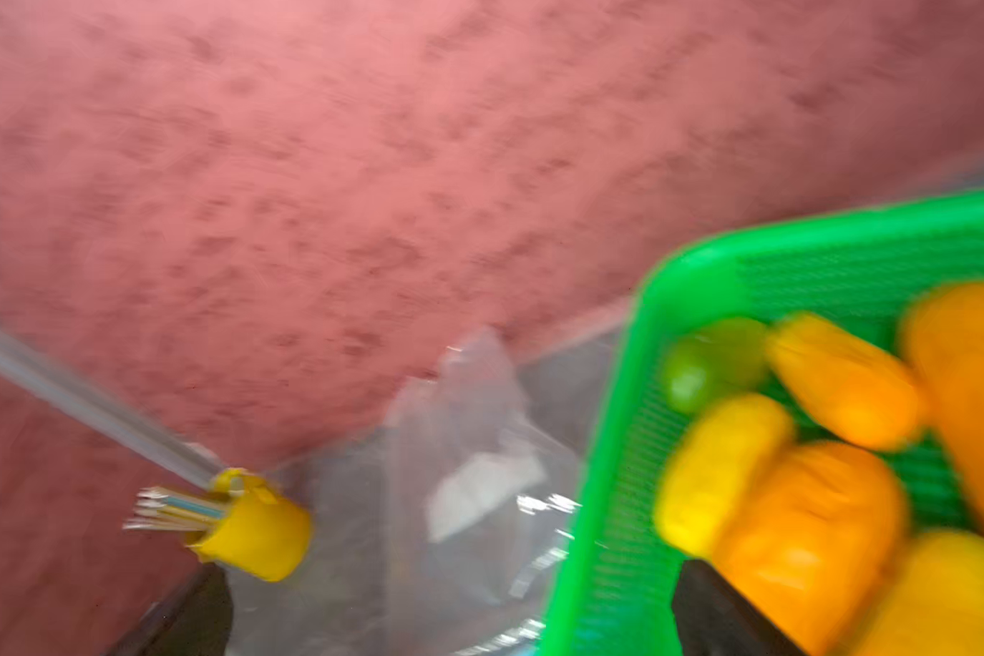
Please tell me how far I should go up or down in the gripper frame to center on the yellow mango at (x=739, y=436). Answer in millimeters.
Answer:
Down: 121 millimeters
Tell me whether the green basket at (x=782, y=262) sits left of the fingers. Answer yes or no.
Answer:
No
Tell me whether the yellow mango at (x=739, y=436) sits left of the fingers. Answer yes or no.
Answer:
No
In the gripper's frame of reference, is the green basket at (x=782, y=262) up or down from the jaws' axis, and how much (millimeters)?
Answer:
Down: 39 millimeters
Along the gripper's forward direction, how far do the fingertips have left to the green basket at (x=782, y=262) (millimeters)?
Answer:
About 280 millimeters
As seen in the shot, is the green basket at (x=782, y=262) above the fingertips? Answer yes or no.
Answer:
Yes
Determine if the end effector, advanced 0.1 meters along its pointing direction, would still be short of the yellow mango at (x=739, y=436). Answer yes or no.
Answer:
Yes
